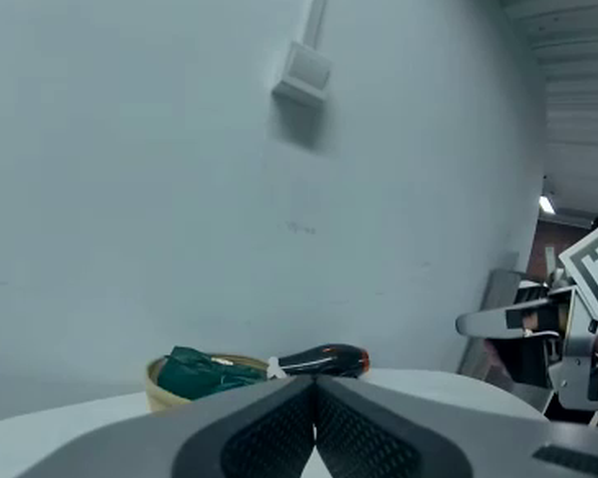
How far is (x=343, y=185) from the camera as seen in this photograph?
0.50 meters

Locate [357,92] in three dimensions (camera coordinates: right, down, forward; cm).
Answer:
(12.2, -31.3, 48.0)

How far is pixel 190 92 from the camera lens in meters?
0.34

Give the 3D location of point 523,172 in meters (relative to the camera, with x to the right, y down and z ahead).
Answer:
(1.274, -0.404, 1.102)

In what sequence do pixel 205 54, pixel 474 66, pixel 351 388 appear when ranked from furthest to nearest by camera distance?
pixel 474 66, pixel 205 54, pixel 351 388

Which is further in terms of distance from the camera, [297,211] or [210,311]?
[297,211]

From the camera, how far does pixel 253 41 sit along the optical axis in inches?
14.28

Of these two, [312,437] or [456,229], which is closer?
[312,437]

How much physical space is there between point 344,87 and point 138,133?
38.8cm

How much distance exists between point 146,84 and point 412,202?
621 mm

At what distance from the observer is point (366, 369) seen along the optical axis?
1.542 feet

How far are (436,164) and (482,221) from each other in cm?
43.2

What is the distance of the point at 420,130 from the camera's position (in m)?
0.59

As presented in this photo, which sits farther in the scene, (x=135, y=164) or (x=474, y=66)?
(x=474, y=66)

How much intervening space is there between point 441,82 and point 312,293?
28.11 inches

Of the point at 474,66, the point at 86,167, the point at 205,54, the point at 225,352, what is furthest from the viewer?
the point at 474,66

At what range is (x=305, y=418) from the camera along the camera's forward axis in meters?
0.09

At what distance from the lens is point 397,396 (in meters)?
0.08

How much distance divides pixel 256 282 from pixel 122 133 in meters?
0.32

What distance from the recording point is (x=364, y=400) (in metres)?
0.08

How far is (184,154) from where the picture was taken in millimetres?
349

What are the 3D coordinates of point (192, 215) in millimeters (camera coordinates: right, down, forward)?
(-165, -38, 369)

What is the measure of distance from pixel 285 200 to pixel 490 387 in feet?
2.30
